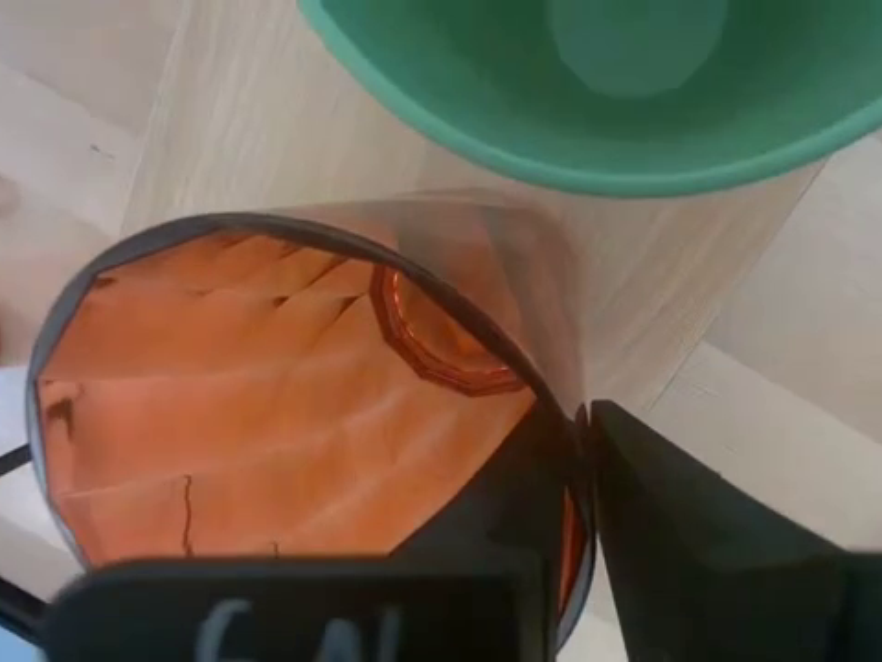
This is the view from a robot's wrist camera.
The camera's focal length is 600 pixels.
| hand lateral shift for the bright green cup at (658, 92) (cm; use signs: + is right) | +2.7 |
